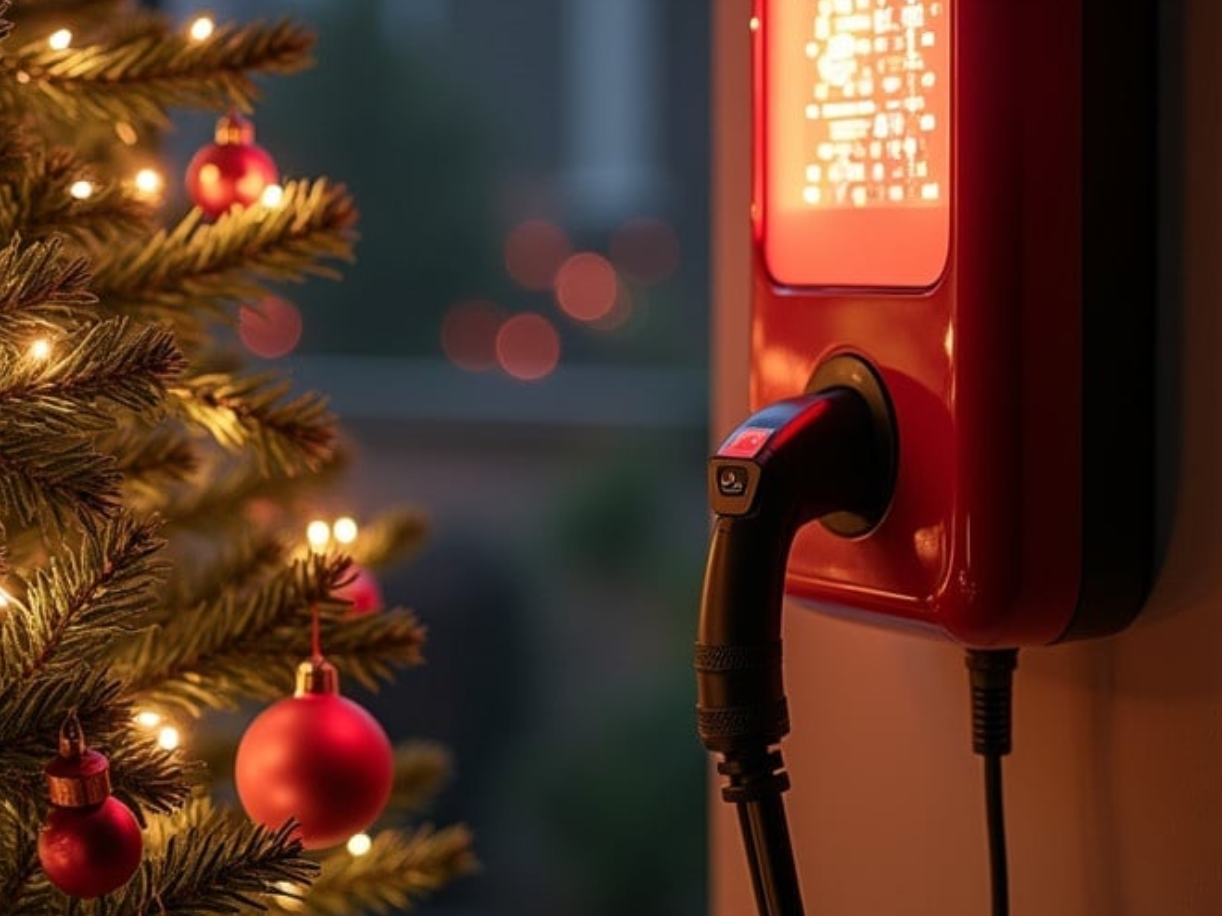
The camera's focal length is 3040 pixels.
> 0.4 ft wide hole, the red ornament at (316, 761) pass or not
yes
